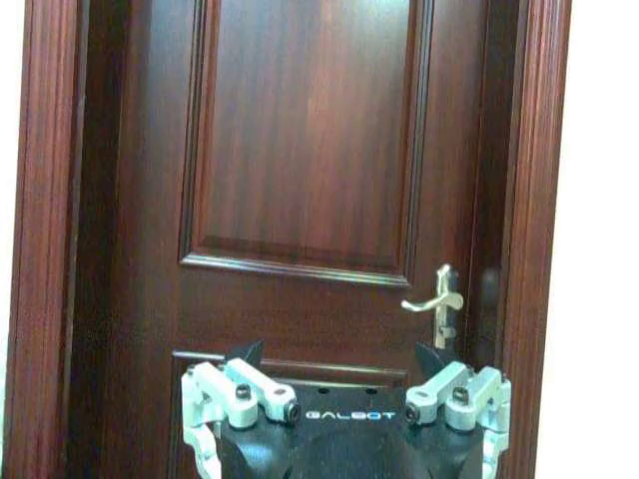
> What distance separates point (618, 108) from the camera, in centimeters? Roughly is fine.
About 58cm.
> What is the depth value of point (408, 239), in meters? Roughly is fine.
Roughly 0.64m from the viewpoint.
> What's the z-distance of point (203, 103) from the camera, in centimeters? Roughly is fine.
Depth: 61cm.
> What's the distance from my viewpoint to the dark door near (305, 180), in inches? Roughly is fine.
Close to 25in.
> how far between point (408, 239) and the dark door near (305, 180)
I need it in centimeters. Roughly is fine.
~22cm
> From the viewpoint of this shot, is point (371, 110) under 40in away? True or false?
true
